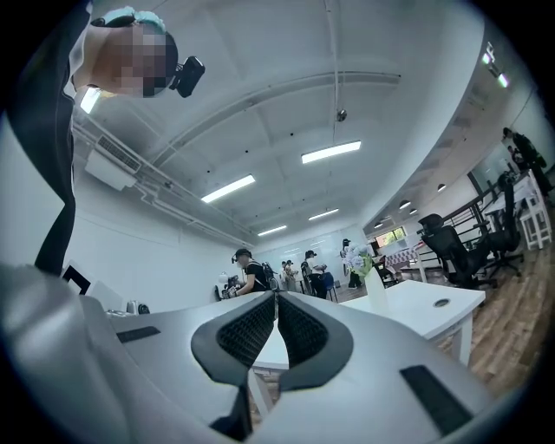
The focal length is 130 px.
Question: Camera distance of the spot at pixel (239, 141)? (Unit: feet)
Answer: 8.0 ft.

Question: What's the distance between the spot at pixel (173, 185) and the spot at pixel (194, 190)? (Unit: feet)
Answer: 4.7 ft.

Question: Looking at this photo, what's the depth of the spot at pixel (212, 184)? (Unit: feet)
Answer: 11.0 ft.

Question: Tell me whether the spot at pixel (282, 181) is closer to the camera than the spot at pixel (173, 185). (yes/no)
Answer: No.

Question: Determine the distance from the spot at pixel (216, 295) to the spot at pixel (375, 158). (Unit: feet)
Answer: 21.4 ft.

Question: How far are the spot at pixel (212, 184) and the spot at pixel (239, 141) from each other? (Unit: feet)
Answer: 5.0 ft.

Question: How far is the spot at pixel (216, 295) from where the picture was taken? (Unit: feet)
Answer: 11.8 ft.

Question: Checking: how far is the spot at pixel (194, 190) from my camera right now? (Unit: feet)
Answer: 11.0 ft.

